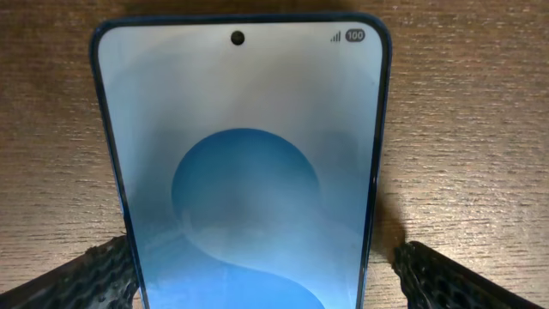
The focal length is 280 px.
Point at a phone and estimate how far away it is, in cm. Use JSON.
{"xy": [243, 97], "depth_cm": 7.3}
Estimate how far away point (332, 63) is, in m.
0.070
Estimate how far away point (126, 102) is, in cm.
7.3
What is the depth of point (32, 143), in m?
0.087
